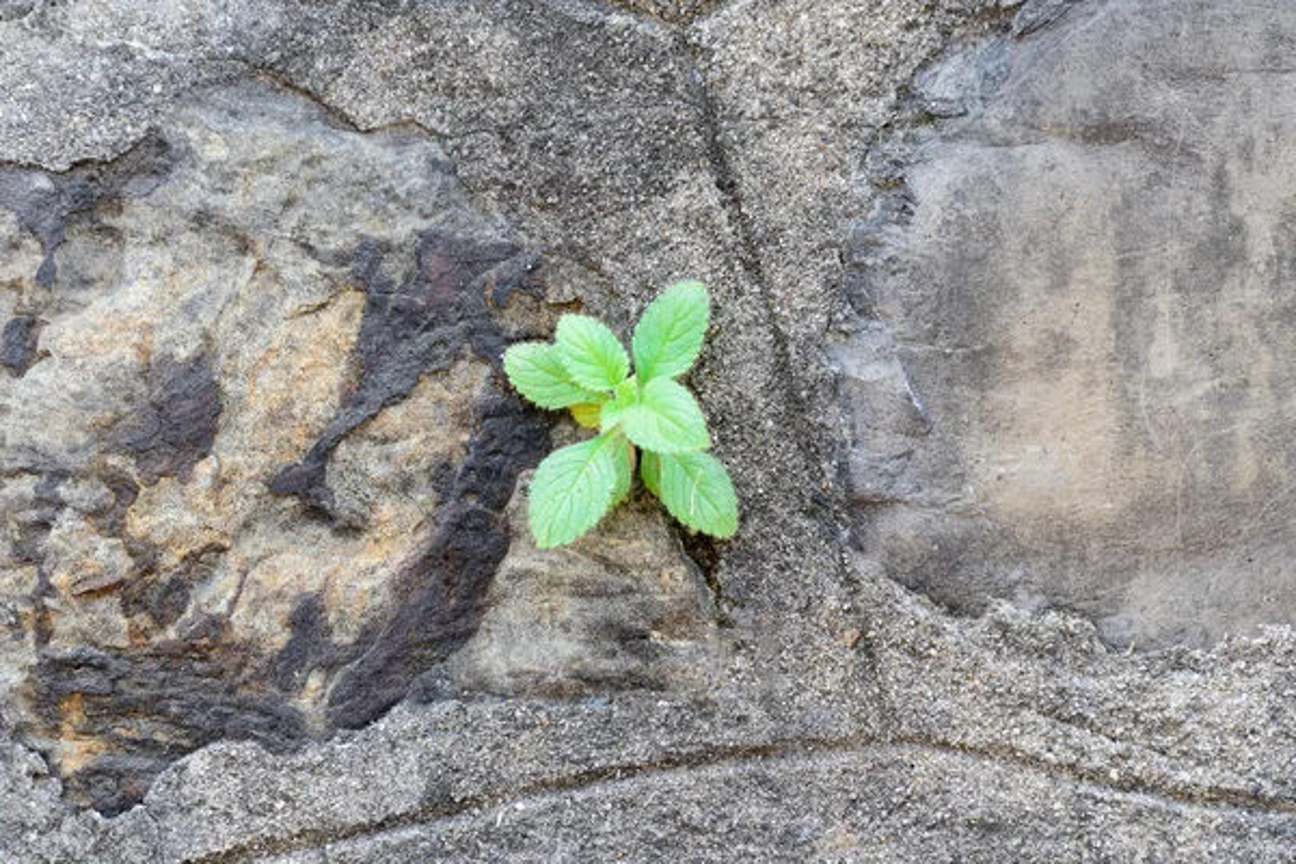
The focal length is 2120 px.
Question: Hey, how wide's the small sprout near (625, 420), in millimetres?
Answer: about 72 mm

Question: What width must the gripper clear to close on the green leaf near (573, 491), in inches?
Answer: about 1.1 in

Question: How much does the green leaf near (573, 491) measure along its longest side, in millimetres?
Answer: about 46 mm

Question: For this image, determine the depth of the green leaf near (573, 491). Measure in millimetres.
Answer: about 752 mm

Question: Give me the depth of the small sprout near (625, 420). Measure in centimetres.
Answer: about 75.3 cm

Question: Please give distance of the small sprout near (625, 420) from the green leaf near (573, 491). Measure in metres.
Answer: about 0.031 m

